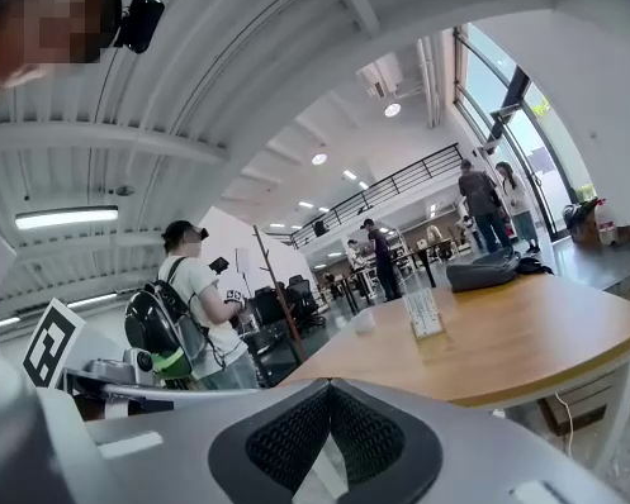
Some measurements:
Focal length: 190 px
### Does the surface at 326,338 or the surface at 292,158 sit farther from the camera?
the surface at 292,158

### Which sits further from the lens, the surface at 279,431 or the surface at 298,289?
the surface at 298,289

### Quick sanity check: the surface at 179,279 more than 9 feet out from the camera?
no

